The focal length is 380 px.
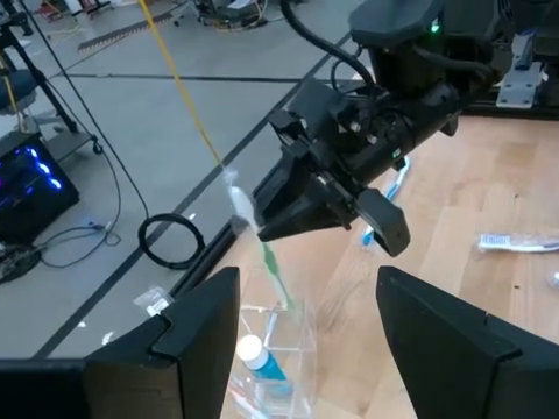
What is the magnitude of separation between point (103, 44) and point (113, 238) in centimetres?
403.3

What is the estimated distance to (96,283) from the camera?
176.2cm

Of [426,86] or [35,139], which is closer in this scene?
[426,86]

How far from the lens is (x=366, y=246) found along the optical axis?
0.489 m

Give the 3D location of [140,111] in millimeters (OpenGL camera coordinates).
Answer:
(-1166, 824, -3138)

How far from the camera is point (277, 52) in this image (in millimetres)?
3398

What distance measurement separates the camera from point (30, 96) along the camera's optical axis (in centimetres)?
279.6

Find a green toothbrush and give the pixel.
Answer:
(271, 265)

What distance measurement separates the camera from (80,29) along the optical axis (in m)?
5.248

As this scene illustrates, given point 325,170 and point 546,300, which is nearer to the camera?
point 325,170

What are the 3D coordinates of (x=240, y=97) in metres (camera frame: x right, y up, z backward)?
(-0.301, 0.865, -2.908)

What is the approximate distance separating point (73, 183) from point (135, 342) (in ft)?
9.255

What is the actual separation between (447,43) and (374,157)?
0.333 ft

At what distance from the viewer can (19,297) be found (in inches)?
71.60

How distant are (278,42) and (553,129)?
3.386 m

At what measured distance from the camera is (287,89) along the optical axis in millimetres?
2819

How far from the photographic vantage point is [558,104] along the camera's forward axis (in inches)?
22.84

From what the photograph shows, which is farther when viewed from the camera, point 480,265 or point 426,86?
point 480,265
